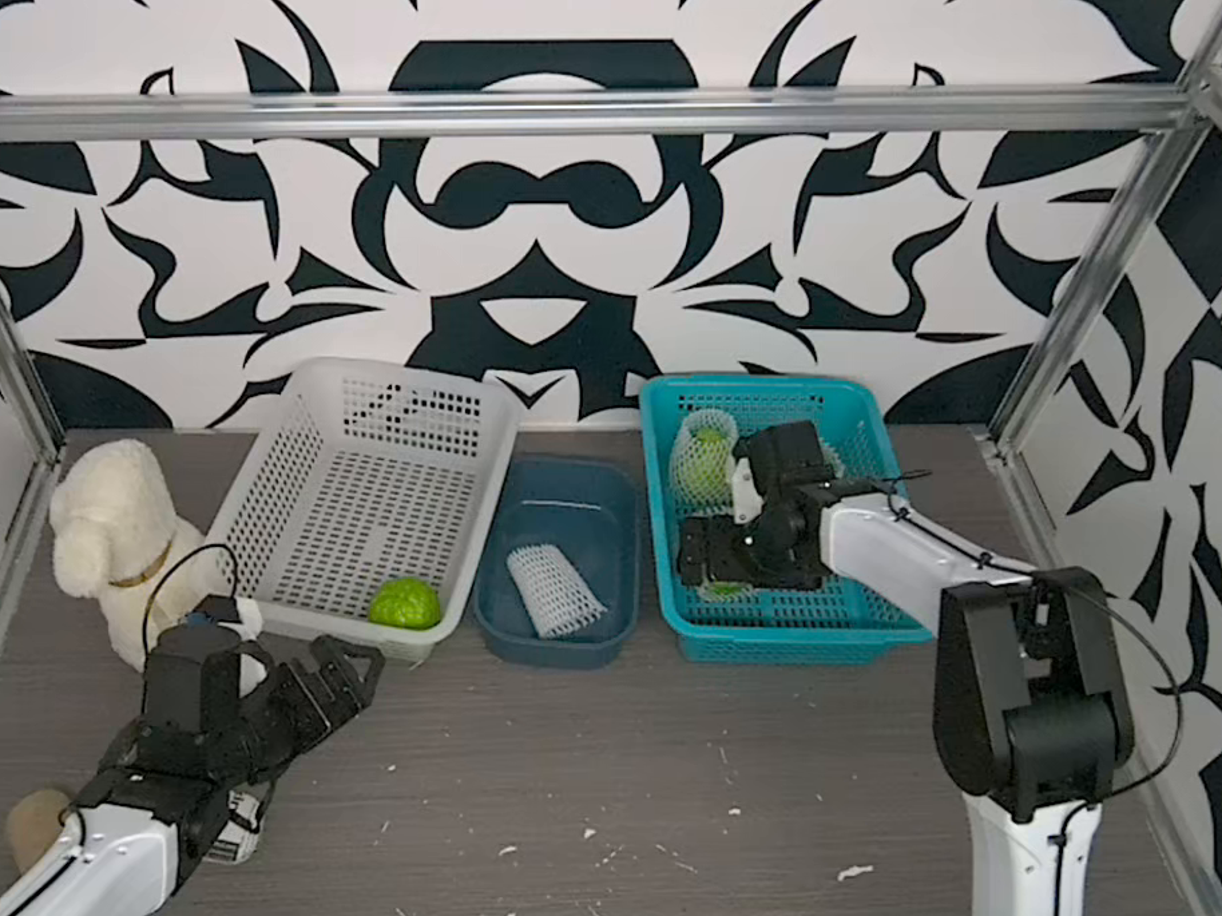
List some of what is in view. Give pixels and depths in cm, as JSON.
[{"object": "dark blue plastic tub", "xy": [591, 508], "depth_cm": 115.3}]
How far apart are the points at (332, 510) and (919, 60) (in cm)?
73.4
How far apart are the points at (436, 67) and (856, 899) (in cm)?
83.4
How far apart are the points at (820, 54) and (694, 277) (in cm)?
25.5
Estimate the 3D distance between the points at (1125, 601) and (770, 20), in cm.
69.1
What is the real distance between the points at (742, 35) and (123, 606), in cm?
77.3
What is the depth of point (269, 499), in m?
1.084
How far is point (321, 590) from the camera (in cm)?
108.0
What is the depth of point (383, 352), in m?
1.178
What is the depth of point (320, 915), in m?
0.875
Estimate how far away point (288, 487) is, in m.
1.125
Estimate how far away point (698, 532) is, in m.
0.993
